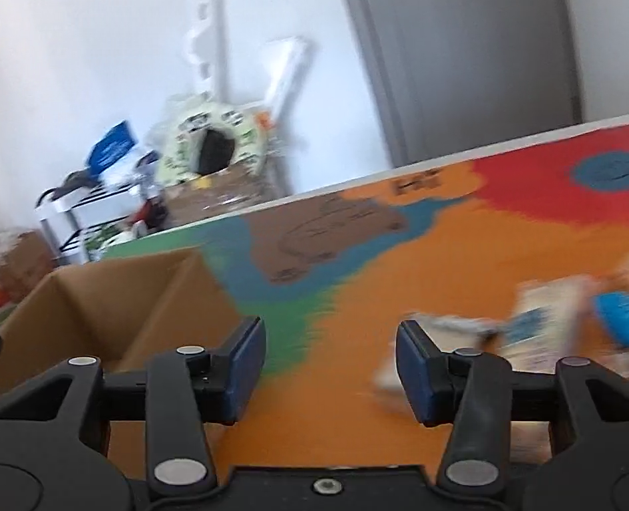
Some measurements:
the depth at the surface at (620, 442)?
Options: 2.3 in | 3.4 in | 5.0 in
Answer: 2.3 in
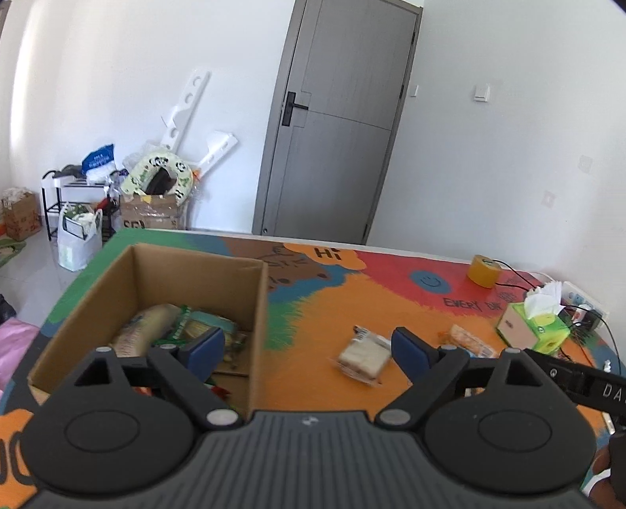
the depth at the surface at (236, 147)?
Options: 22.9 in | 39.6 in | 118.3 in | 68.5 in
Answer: 68.5 in
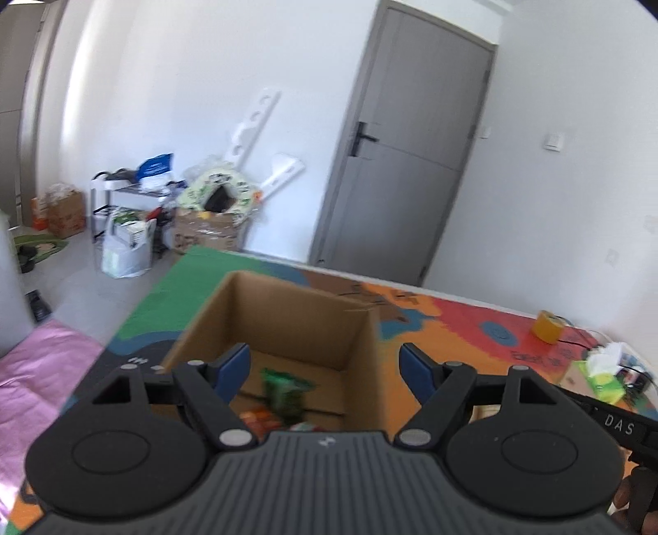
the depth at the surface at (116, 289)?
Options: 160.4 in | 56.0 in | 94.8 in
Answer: 56.0 in
